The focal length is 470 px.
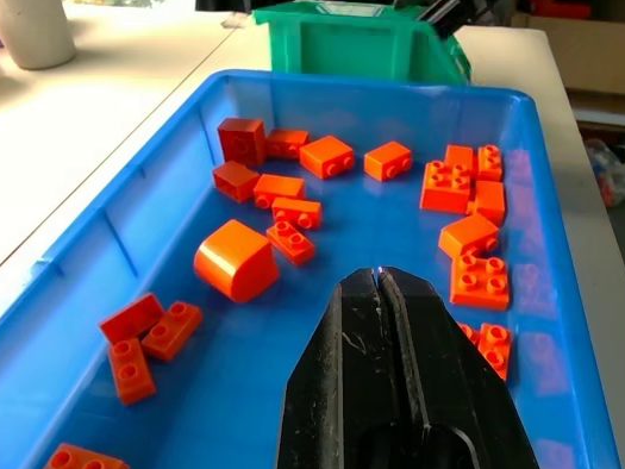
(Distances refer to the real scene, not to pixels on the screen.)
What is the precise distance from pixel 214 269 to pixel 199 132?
13.0 centimetres

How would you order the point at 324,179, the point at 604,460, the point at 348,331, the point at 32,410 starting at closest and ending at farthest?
the point at 348,331
the point at 604,460
the point at 32,410
the point at 324,179

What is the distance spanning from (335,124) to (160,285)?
0.623 feet

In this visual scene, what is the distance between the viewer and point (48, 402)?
0.214 metres

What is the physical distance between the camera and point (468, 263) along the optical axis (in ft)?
0.835

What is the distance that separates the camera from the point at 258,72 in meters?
0.381

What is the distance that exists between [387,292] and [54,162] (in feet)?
1.330

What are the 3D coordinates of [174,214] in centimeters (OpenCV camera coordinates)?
(-9.0, -1.3, 31.2)

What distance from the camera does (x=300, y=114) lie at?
383mm

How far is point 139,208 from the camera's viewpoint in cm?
27.7

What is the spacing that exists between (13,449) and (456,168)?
0.291 m

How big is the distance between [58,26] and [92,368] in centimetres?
50.2

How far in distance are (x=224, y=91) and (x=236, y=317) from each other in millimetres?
205

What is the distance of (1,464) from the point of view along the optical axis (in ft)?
0.629

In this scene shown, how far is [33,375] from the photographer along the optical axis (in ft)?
0.673

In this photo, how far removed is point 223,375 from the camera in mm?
229

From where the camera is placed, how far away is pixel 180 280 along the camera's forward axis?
0.911 ft

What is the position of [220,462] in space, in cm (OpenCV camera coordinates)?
(-3.9, 9.7, 19.8)

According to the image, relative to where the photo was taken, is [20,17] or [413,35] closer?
[413,35]

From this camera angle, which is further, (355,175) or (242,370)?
(355,175)

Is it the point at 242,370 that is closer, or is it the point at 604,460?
the point at 604,460

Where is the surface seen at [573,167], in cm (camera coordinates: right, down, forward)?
(20.7, -5.4, 36.3)

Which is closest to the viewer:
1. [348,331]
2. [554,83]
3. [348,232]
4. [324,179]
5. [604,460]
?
[348,331]
